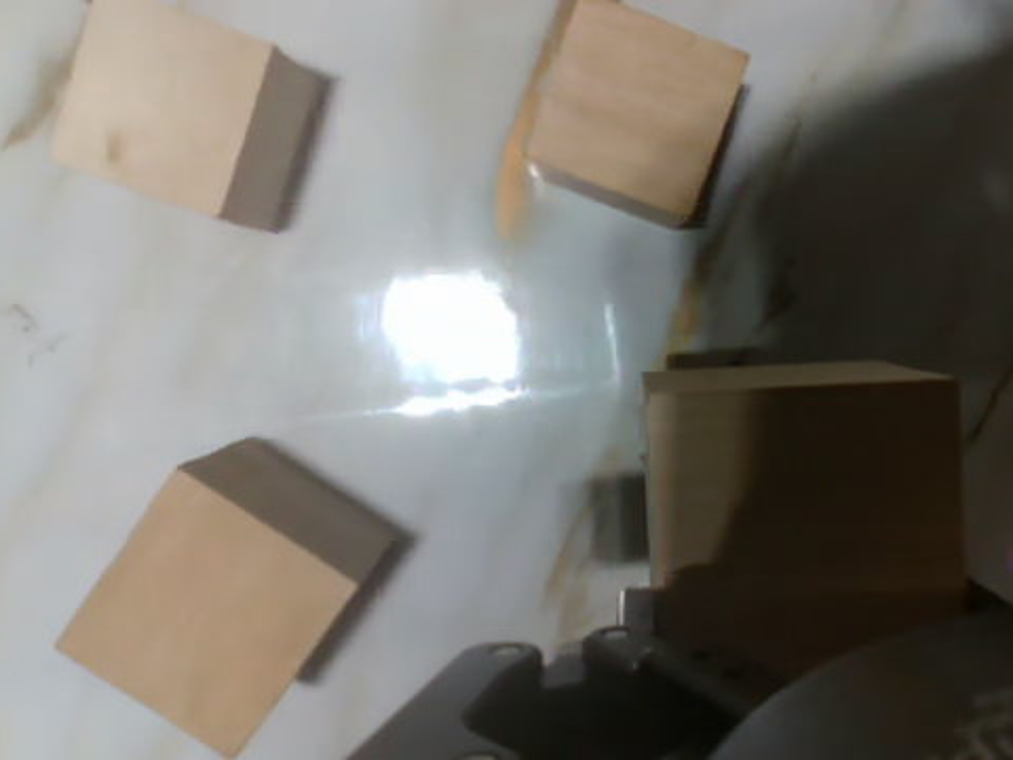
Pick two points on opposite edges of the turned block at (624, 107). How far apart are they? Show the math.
True span ≈ 5.2 cm
Edge pixels: (544, 77), (718, 143)
Span in the image = √((718 - 544)² + (143 - 77)²) = 186 px
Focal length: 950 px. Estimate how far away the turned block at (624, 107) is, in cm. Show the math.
Distance = focal length × true span / span in the image = 950 × 5.2 / 186 = 26.6 cm
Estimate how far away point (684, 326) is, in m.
0.320
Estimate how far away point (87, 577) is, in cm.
31.6
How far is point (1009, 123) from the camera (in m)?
0.321
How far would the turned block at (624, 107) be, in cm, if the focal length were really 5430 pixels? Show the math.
Distance = focal length × true span / span in the image = 5430 × 5.2 / 186 = 151.8 cm
